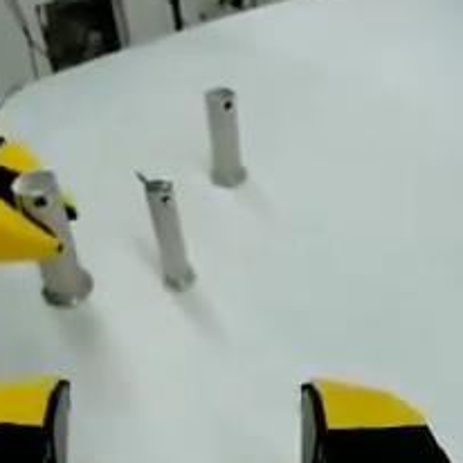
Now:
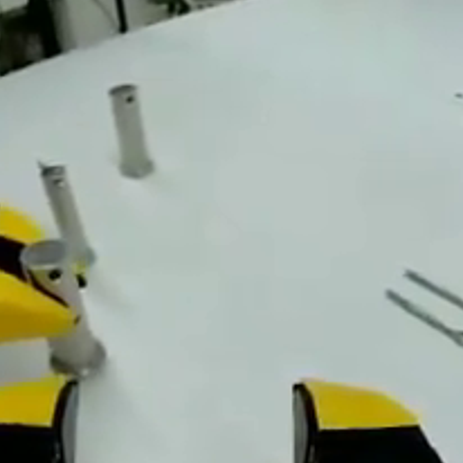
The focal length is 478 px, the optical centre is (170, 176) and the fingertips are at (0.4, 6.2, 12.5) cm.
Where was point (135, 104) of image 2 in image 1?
[233, 110]
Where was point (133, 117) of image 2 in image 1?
[230, 124]
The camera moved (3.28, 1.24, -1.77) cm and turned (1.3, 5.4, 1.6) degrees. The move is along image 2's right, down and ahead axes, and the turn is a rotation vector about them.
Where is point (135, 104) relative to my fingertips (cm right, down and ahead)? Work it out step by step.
Match in image 1: (233, 110)
Lens distortion: small
Without the rotation = (233, 110) rotated by (-1.3, -5.4, -1.6) degrees = (186, 120)
Disparity in x = 186 - 135 = 51 px
Pixels from centre = 186 - 170 = 16 px
Depth = (focal length * move right - pixels from centre * move ahead) / disparity = (478 * 3.28 - 16 * (-1.77)) / 51 = (1567.84 - (-28.32)) / 51 = 1596.16 / 51 = 31.3 cm
Right of the camera = (x - centre x) * depth / focal length = (135 - 170) * 31.3 / 478 = -2.3 cm
Down from the camera = (y - centre y) * depth / focal length = (104 - 176) * 31.3 / 478 = -4.7 cm
From the fingertips = (right, down, depth) - fingertips = (-2.3, -4.7, 31.3) - (0.4, 6.2, 12.5) = (-2.7, -10.9, 18.8) cm
Would closing now pinch that exact spot? no
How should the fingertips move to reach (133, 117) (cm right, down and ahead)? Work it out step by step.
Match in image 1: (230, 124)
Lens distortion: small
Without the rotation = (230, 124) rotated by (-1.3, -5.4, -1.6) degrees = (183, 134)
Disparity in x = 183 - 133 = 50 px
Pixels from centre = 183 - 170 = 13 px
Depth = (focal length * move right - pixels from centre * move ahead) / disparity = (478 * 3.28 - 13 * (-1.77)) / 50 = (1567.84 - (-23.01)) / 50 = 1590.85 / 50 = 31.8 cm
Right of the camera = (x - centre x) * depth / focal length = (133 - 170) * 31.8 / 478 = -2.5 cm
Down from the camera = (y - centre y) * depth / focal length = (117 - 176) * 31.8 / 478 = -3.9 cm
From the fingertips = (right, down, depth) - fingertips = (-2.5, -3.9, 31.8) - (0.4, 6.2, 12.5) = (-2.9, -10.1, 19.3) cm
Would closing now pinch that exact spot? no
